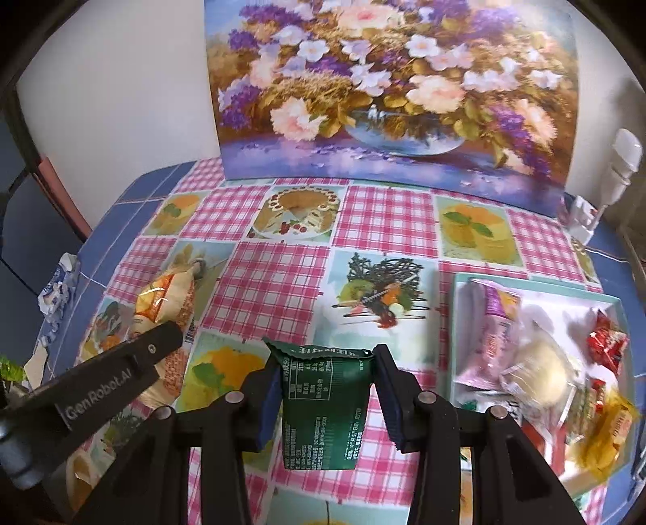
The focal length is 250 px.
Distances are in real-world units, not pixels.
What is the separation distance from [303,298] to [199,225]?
228mm

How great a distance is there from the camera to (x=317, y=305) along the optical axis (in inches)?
9.71

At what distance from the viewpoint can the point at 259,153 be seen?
0.359 m

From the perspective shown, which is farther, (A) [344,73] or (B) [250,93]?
(B) [250,93]

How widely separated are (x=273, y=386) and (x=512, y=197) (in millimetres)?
405

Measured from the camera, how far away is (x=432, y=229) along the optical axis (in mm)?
283

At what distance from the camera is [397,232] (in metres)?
0.287

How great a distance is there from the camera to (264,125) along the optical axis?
323 mm

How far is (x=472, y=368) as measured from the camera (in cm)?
16.2

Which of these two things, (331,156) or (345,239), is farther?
(331,156)

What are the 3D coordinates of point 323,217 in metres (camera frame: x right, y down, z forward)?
(-0.005, -0.088, 0.315)

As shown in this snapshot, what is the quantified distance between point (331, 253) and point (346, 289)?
5.2 cm

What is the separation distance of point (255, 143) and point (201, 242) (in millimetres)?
184

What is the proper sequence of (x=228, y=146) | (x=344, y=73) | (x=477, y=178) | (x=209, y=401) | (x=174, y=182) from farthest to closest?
(x=174, y=182)
(x=228, y=146)
(x=477, y=178)
(x=344, y=73)
(x=209, y=401)

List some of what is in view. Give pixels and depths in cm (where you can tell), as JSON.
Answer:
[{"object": "green packet", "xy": [325, 408], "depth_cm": 10.7}, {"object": "tray", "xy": [537, 285], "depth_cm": 19.7}, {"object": "white wall", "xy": [121, 81]}]

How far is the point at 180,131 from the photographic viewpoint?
44.5cm

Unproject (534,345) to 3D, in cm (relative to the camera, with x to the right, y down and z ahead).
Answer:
(16.2, 4.7, 13.9)

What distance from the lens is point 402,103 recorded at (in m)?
0.257
